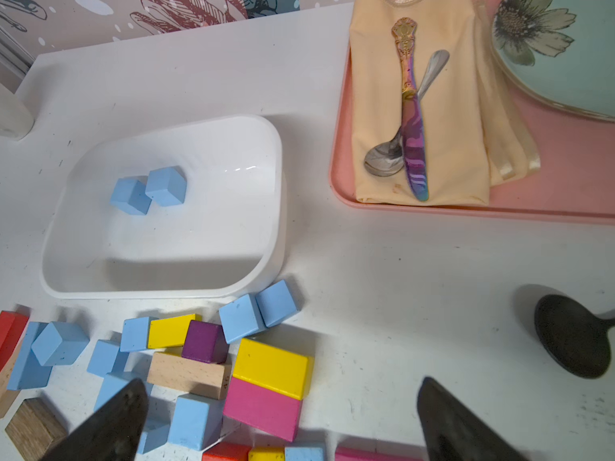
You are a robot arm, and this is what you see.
the purple block @ <205, 346> offset left or right of the gripper: Left by 2.6 in.
lateral correction for the blue cube @ <130, 199>: Left.
wrist-cam fingertip alignment to the pink block @ <261, 408>: Left by 0.7 in; down by 4.6 in.
lateral correction for the white dish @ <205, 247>: Left by 3.3 in.
the purple block @ <205, 346> approach depth from fingertips: 4.0 in.
